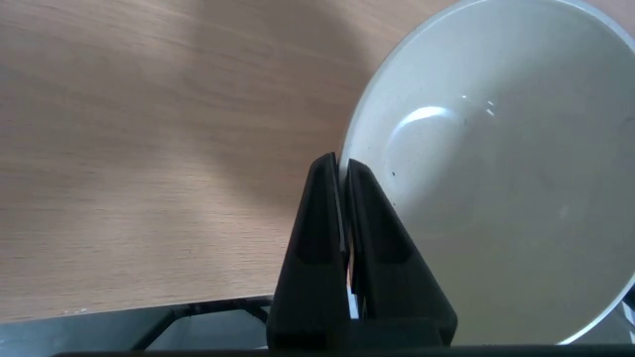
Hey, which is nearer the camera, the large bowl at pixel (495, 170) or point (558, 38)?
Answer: point (558, 38)
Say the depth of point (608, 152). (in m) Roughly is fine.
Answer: 0.14
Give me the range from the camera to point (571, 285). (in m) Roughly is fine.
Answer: 0.14
